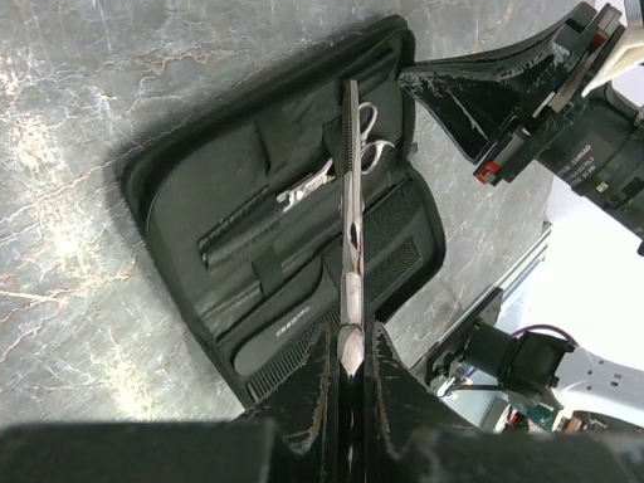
In camera coordinates, pixel [439, 233] has a depth of 16.7in.
Between pixel [52, 234] and pixel [225, 89], the object deeper in the scene is pixel [225, 89].
The real-world distance between pixel [191, 404] and pixel [52, 234] is approximately 5.8in.
In terms of distance to the camera, between pixel [191, 404] and pixel [132, 222] the larger belongs to pixel [191, 404].
